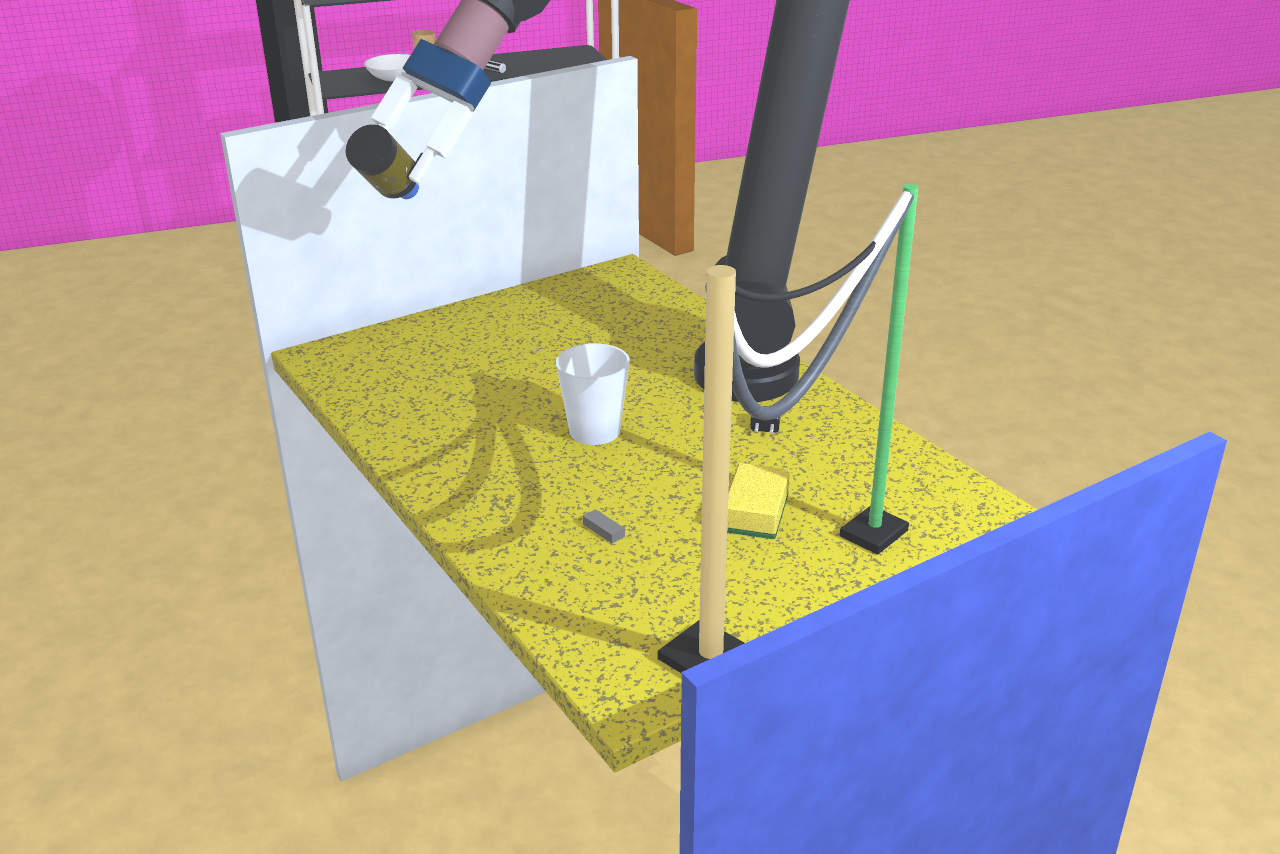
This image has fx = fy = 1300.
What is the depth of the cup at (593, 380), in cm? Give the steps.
Real size ~ 12.8 cm
Opposite edges: (593, 344), (593, 444)
Size in the image = 444 - 344 = 100 px
Distance from the camera = focal length * real size / size in the image = 1300 * 12.8 / 100 = 166.4 cm
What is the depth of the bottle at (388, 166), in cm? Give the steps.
Real size ~ 10.7 cm
Opposite edges: (354, 132), (415, 194)
Size in the image = sqrt((415 - 354)**2 + (194 - 132)**2) = 87 px
Distance from the camera = focal length * real size / size in the image = 1300 * 10.7 / 87 = 159.9 cm
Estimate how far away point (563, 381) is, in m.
1.60
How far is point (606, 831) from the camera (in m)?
2.20
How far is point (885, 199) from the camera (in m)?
4.59
